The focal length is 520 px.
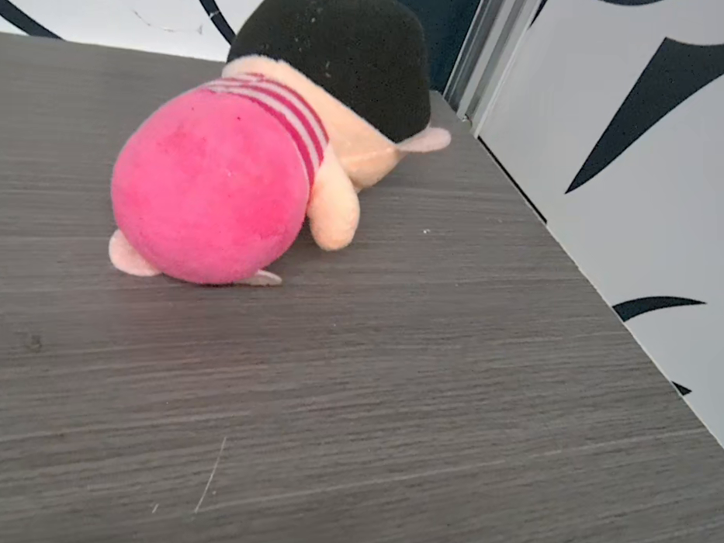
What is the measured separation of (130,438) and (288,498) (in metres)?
0.058

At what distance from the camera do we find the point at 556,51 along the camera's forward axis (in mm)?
457

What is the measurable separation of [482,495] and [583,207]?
28.6 cm

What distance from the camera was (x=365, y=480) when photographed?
7.40 inches

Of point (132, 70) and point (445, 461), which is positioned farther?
point (132, 70)

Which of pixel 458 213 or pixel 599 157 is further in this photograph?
pixel 599 157

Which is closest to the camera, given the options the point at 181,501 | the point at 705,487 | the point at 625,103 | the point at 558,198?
the point at 181,501

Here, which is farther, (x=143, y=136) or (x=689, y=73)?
(x=689, y=73)

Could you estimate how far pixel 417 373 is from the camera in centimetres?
23.5

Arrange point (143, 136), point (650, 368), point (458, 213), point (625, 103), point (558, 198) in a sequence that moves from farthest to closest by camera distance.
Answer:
point (558, 198) > point (625, 103) > point (458, 213) > point (650, 368) > point (143, 136)

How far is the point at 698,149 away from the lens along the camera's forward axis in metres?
0.352

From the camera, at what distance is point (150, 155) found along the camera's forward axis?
0.197 m

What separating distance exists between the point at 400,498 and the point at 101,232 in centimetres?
17.4

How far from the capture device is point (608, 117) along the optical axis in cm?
41.1

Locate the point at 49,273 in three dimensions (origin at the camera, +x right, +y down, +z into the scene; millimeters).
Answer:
(-135, 1, 209)

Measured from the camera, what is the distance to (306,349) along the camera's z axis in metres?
0.224

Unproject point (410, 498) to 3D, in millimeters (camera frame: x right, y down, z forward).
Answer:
(16, 79, 189)

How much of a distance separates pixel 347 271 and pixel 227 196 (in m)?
0.093

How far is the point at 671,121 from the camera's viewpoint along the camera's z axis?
368 mm

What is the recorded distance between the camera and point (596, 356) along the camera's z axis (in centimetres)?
28.3

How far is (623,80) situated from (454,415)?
289 millimetres

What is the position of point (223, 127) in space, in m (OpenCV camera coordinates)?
(-0.054, -0.051, 0.198)

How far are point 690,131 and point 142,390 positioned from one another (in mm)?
353
